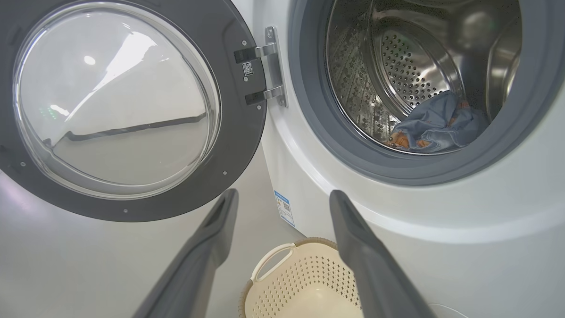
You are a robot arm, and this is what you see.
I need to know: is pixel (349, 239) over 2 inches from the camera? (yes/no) Yes
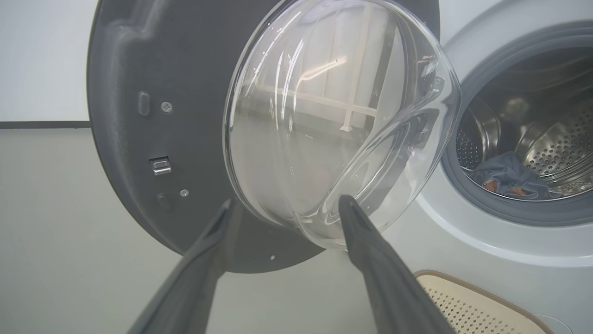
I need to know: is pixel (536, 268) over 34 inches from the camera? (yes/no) No
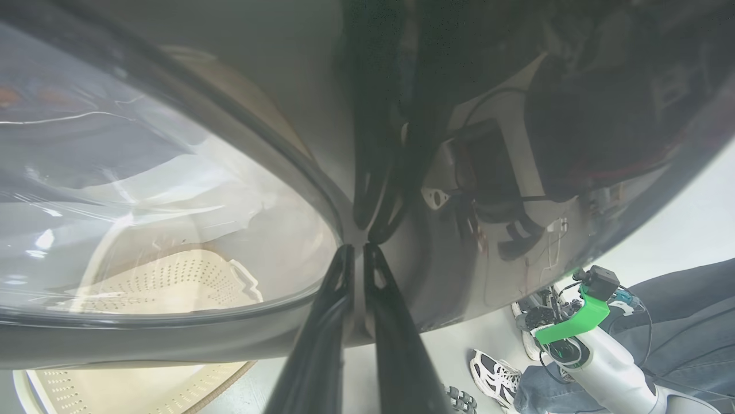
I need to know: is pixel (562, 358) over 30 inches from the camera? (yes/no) No
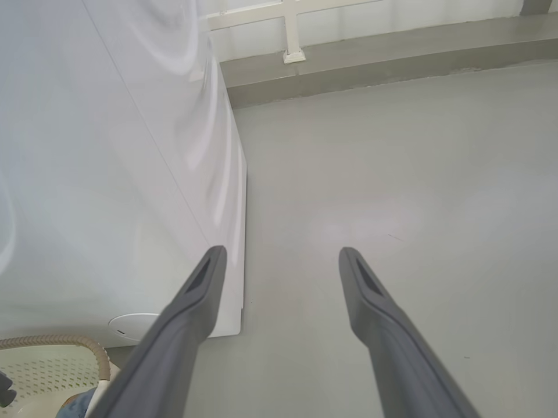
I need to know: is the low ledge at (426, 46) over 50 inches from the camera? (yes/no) No
